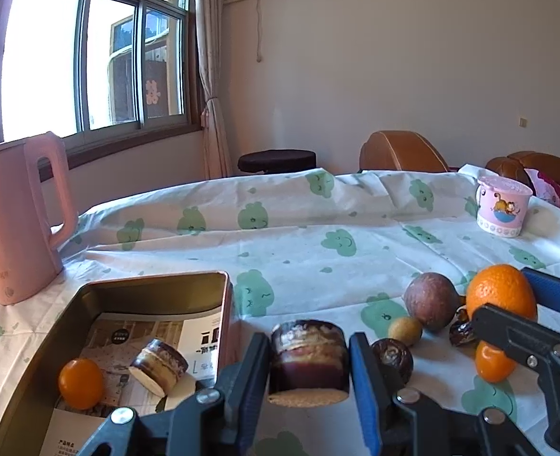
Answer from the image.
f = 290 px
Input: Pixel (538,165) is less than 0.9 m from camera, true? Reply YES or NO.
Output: NO
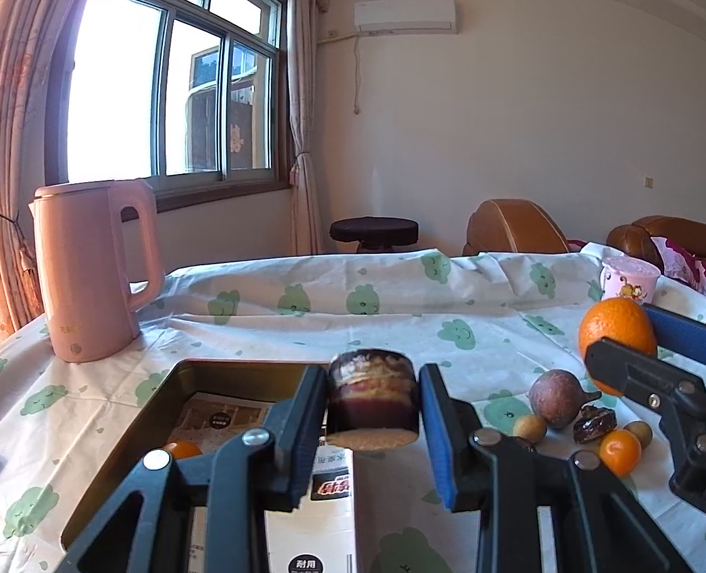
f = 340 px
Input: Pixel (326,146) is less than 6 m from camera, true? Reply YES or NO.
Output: YES
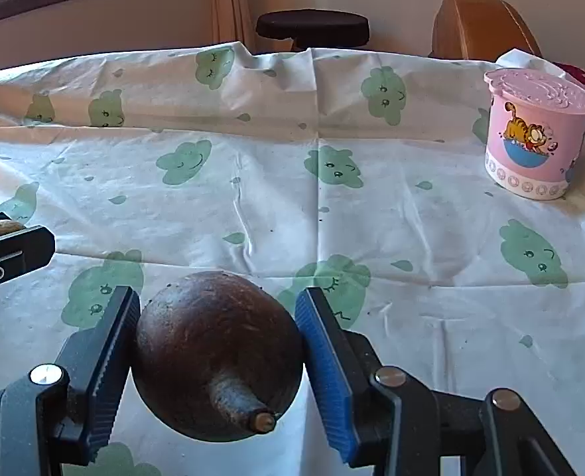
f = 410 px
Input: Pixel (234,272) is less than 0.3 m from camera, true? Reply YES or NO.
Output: YES
